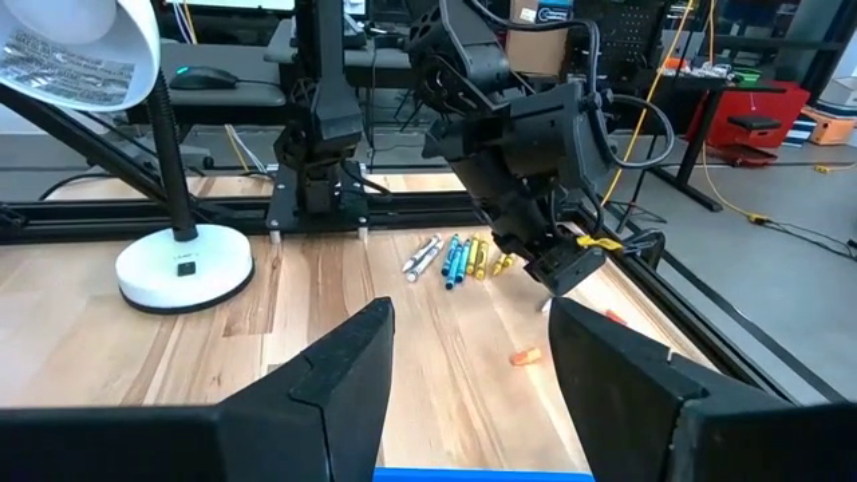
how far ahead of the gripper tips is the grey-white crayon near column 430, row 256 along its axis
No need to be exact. About 0.39 metres.
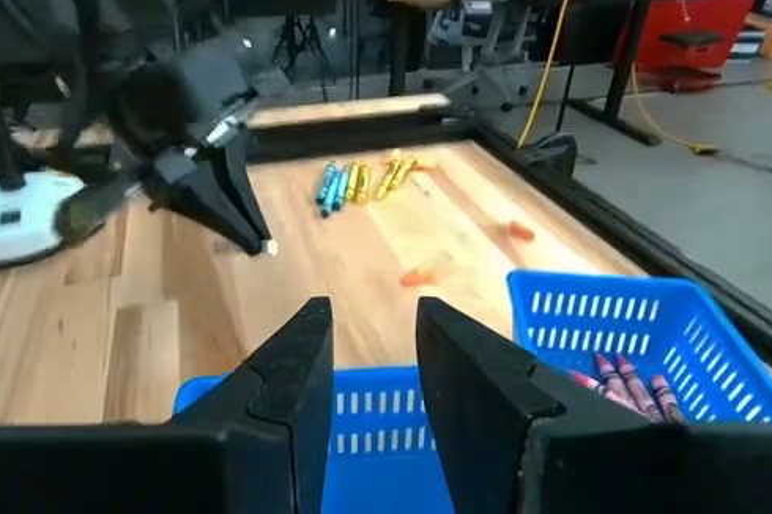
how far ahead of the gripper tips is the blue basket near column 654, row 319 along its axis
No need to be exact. About 0.17 metres.
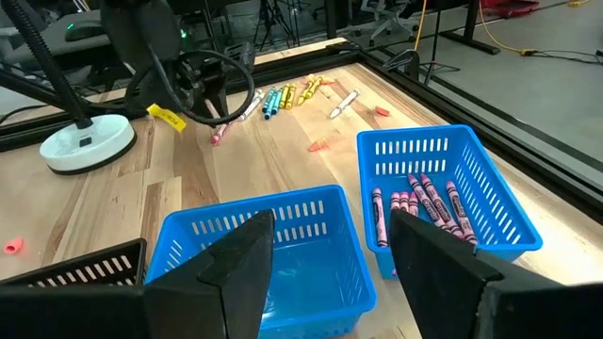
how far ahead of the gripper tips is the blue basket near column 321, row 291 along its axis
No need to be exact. About 0.10 metres.
